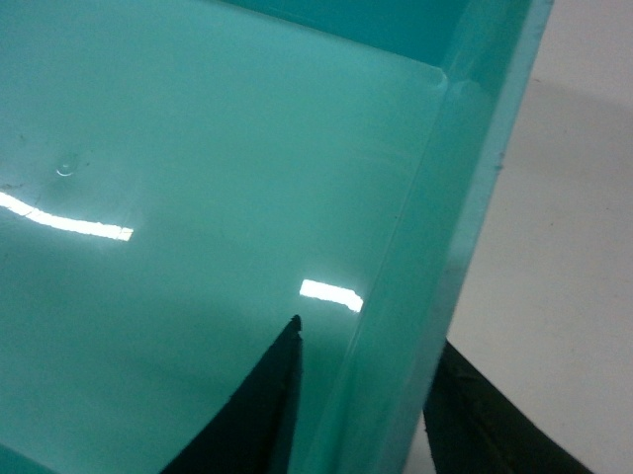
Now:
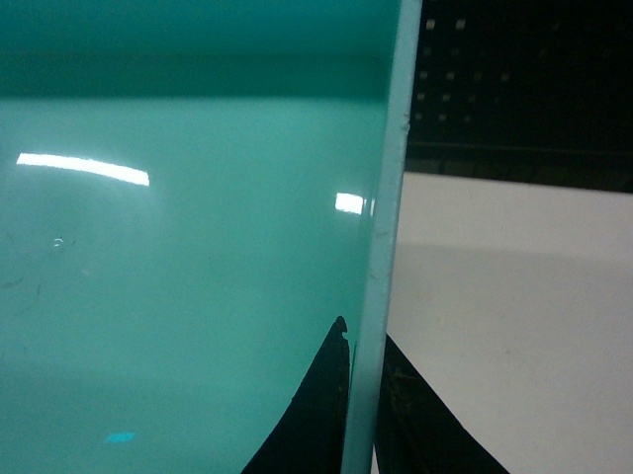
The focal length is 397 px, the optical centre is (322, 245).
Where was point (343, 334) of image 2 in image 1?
on the gripper
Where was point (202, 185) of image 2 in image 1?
out of view
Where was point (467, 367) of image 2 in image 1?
[571, 141]
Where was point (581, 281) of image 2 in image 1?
out of view
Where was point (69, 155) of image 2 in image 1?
out of view
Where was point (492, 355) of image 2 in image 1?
[612, 129]
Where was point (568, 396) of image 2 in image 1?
out of view
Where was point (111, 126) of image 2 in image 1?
out of view
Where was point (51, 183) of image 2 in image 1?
out of view
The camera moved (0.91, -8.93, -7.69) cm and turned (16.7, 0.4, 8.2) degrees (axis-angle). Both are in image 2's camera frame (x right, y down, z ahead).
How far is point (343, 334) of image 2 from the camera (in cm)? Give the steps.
In image 1: it moves with the camera, so can't triangulate
Depth by eye ≈ 8.6 cm
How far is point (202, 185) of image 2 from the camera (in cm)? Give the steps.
In image 1: out of view, so can't triangulate
Depth by eye ≈ 18.7 cm
